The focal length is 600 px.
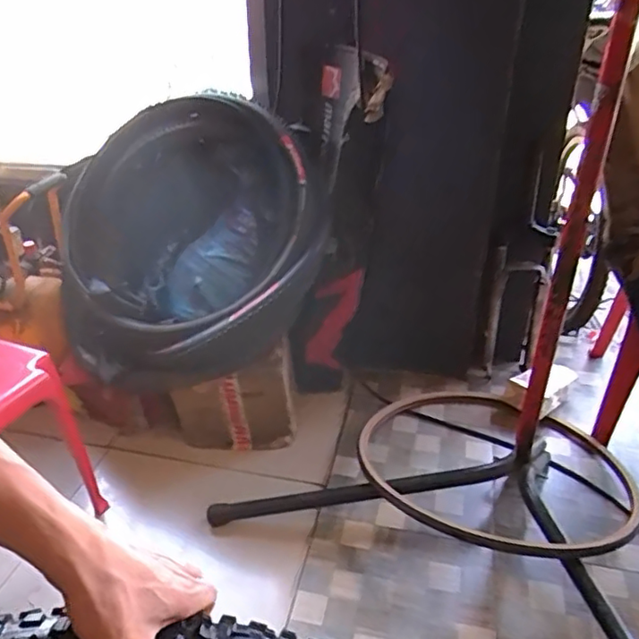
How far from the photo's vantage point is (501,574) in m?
1.23

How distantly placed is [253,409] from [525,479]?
2.131 feet

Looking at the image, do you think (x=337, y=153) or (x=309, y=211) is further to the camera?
(x=337, y=153)

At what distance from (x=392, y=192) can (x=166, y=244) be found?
61.7 centimetres

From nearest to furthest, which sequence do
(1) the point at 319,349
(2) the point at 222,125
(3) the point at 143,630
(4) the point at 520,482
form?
(3) the point at 143,630, (4) the point at 520,482, (2) the point at 222,125, (1) the point at 319,349

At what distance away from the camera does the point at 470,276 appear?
1.57 m

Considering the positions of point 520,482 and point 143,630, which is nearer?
point 143,630

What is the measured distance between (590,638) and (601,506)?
13.38 inches

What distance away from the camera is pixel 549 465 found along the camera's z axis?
1447 mm

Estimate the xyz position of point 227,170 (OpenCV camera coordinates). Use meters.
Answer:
(-0.230, -0.374, 1.508)

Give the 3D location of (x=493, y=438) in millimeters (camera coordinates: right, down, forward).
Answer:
(455, 310, 1568)

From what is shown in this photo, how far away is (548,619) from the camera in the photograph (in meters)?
1.15

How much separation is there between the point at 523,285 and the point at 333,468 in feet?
2.28

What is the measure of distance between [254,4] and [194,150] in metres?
0.40

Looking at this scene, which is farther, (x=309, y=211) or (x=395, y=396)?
(x=395, y=396)

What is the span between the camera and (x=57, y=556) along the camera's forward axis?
370mm

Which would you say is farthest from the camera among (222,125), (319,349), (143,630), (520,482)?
(319,349)

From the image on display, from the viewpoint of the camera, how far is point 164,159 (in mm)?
1592

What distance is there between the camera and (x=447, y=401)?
1.68 metres

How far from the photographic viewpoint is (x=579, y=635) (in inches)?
44.15

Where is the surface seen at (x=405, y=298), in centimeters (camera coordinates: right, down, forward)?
(26.0, -6.3, 180.9)

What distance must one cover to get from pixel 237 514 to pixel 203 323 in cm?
43.9

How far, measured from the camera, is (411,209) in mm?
1471
